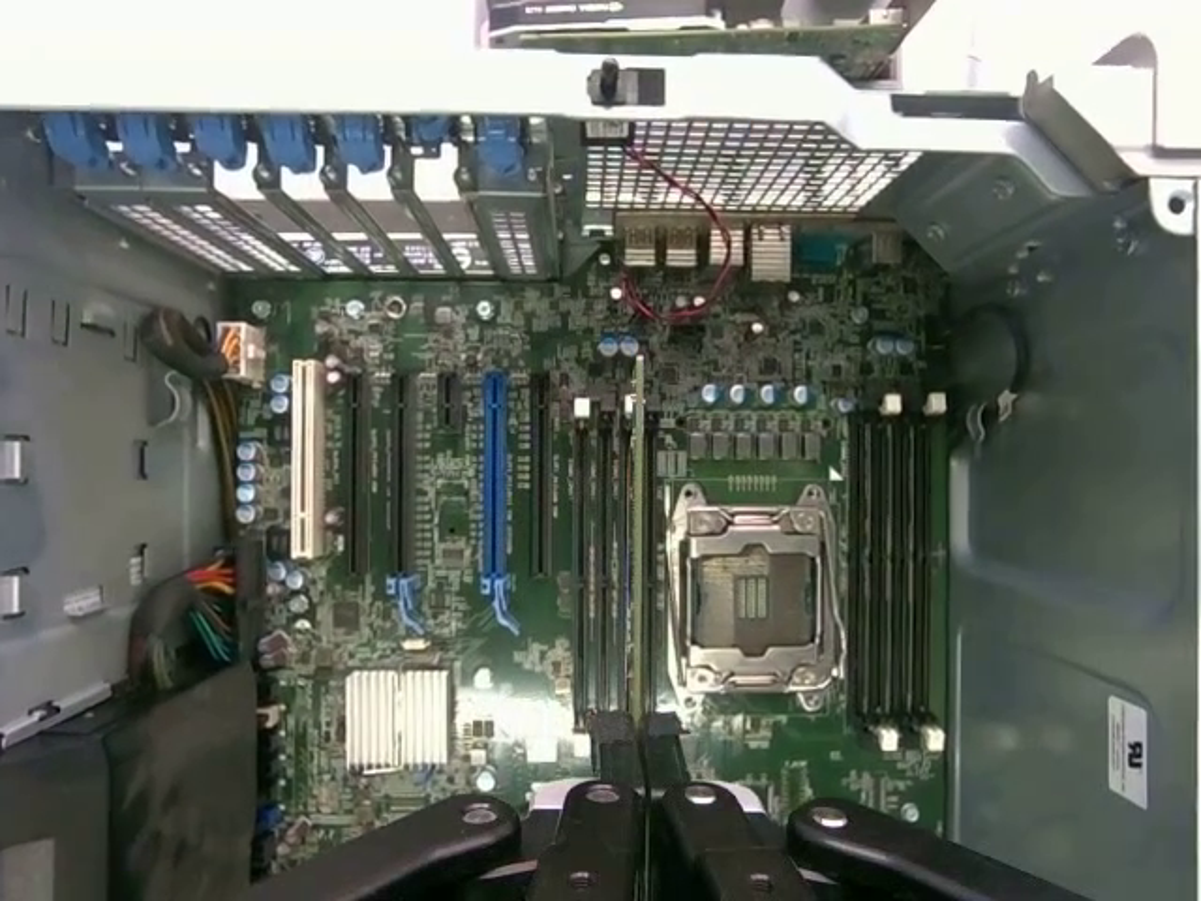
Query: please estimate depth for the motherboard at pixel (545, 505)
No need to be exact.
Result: ~33 cm
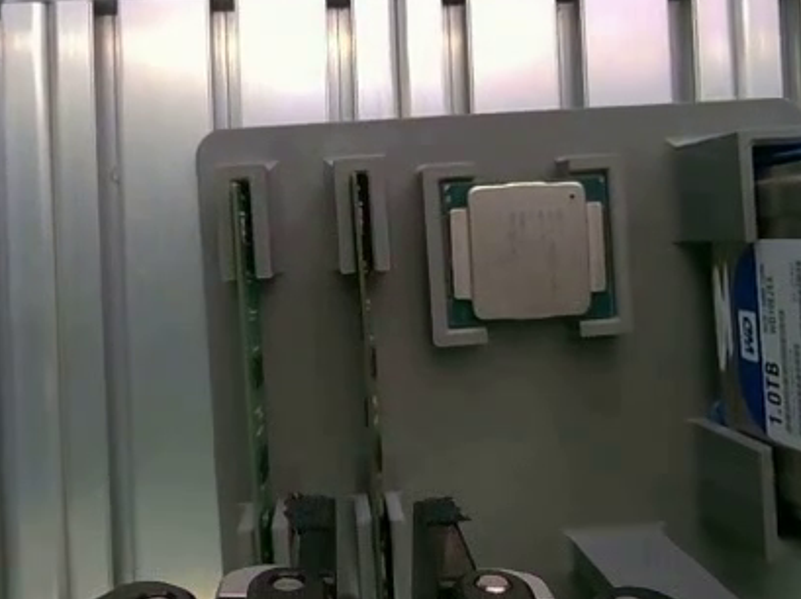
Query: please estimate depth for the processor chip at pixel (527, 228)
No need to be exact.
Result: ~24 cm
